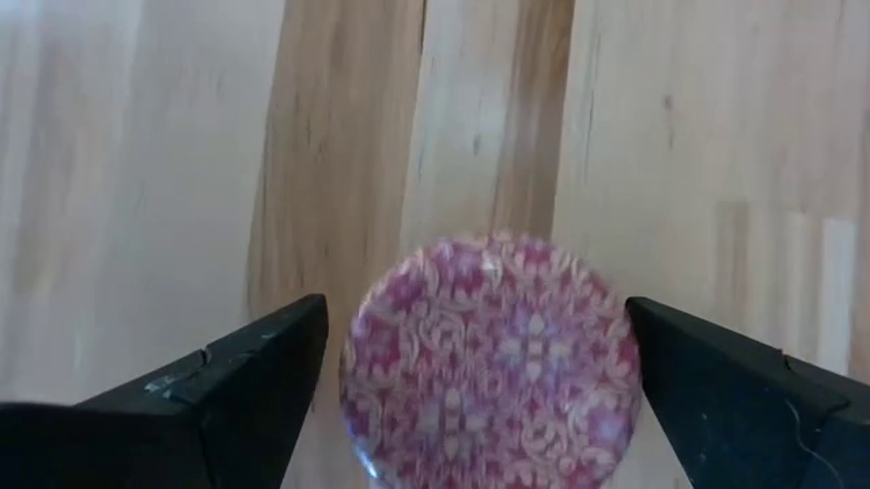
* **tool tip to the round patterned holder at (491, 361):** 20 mm.
